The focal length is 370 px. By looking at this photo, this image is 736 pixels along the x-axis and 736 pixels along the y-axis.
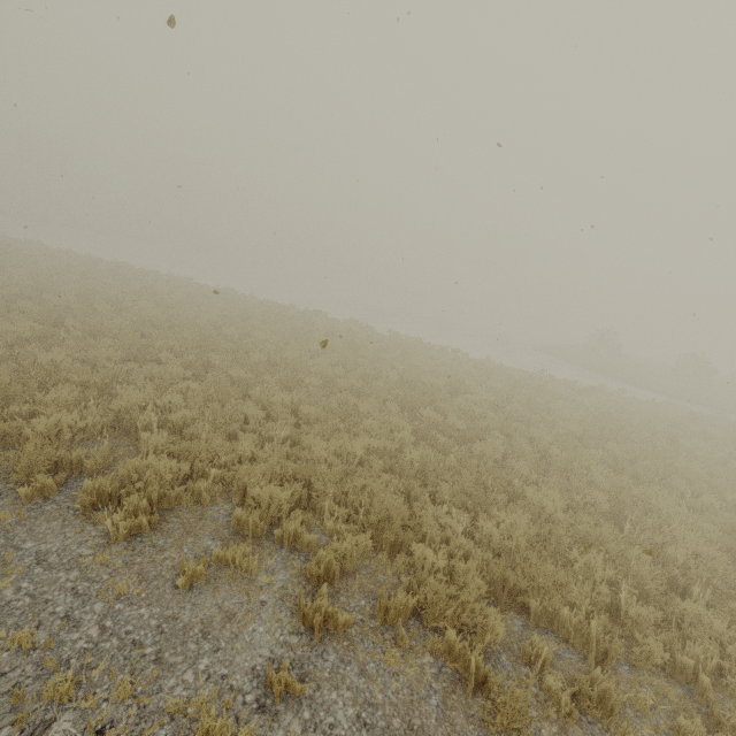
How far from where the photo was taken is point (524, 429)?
1003cm

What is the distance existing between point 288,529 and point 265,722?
185cm

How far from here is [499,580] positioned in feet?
14.9

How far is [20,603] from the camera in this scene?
3436mm

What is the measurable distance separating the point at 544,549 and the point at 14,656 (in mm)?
6296

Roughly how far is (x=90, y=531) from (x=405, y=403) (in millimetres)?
7078

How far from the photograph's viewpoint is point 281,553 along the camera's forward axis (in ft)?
15.1

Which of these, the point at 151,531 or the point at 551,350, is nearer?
the point at 151,531

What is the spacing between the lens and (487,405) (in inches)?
461

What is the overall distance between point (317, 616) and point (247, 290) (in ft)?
98.0

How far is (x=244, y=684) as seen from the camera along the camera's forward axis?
3.17 meters

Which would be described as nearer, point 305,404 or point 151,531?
point 151,531

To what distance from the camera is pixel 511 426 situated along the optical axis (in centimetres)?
990

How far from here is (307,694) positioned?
320cm

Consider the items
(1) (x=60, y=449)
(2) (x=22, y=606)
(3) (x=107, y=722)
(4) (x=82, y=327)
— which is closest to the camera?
(3) (x=107, y=722)

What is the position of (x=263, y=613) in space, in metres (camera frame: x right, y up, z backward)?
(-1.08, -2.55, -3.82)

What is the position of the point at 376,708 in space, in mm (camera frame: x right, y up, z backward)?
(75, -2961, -3195)

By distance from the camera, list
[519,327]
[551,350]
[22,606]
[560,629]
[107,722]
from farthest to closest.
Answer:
[519,327] → [551,350] → [560,629] → [22,606] → [107,722]

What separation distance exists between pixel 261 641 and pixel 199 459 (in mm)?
2929

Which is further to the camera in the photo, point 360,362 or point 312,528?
point 360,362

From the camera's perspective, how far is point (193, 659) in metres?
3.28

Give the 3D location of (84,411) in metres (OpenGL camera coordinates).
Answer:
(-5.10, -0.78, -6.62)

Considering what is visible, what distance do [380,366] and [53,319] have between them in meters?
10.1
